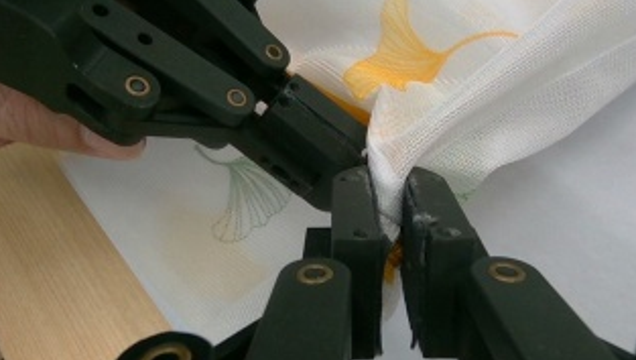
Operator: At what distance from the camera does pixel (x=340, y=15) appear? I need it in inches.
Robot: 7.4 inches
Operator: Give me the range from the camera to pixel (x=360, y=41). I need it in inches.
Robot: 7.1 inches
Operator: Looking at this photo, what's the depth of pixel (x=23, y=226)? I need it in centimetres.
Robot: 22.9 centimetres
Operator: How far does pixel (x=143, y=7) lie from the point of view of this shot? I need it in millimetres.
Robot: 130 millimetres
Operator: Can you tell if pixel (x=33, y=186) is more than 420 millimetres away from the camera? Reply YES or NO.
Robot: NO
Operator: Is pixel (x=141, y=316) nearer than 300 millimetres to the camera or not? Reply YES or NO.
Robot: YES
